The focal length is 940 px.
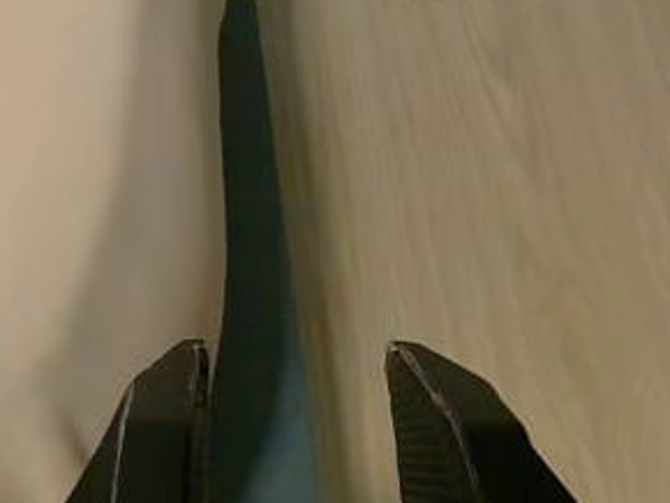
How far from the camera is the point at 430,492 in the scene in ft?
0.309

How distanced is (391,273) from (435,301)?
0.033 metres

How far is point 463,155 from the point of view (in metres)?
0.672

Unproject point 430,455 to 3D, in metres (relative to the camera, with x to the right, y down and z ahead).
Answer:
(0.009, 0.020, 0.095)

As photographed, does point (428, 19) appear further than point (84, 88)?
Yes

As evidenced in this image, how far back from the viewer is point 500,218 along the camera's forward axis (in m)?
0.650

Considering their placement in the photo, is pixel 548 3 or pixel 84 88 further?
pixel 548 3

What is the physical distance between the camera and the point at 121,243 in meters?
0.193

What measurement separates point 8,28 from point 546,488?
166 mm

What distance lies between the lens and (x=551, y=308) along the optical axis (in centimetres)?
62.4

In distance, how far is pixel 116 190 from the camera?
0.196 m

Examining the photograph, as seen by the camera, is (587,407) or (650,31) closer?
(587,407)

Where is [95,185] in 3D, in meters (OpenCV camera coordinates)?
(-0.050, -0.013, 0.193)

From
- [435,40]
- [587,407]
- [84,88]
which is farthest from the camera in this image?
[435,40]

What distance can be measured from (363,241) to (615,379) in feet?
0.579

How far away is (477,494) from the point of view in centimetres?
8.1

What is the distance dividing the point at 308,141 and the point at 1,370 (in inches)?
19.91

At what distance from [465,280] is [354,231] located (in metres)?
0.078

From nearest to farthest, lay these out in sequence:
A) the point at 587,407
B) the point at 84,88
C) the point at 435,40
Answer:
the point at 84,88
the point at 587,407
the point at 435,40

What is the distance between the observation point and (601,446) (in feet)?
1.915

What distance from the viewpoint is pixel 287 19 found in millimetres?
716

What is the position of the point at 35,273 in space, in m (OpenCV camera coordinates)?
(-0.059, 0.005, 0.181)

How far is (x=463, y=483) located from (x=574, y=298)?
22.07 inches
